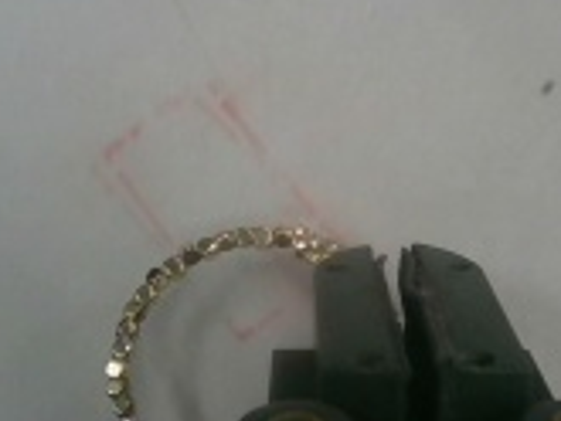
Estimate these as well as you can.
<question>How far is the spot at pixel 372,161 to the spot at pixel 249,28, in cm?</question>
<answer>3.5 cm</answer>
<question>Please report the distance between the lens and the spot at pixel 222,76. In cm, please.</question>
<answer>13.7 cm</answer>
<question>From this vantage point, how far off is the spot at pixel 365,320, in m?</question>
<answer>0.085 m</answer>
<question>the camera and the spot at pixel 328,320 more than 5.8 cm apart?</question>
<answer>yep</answer>
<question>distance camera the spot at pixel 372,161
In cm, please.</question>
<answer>12.8 cm</answer>
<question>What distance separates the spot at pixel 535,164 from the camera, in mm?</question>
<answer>123 mm</answer>
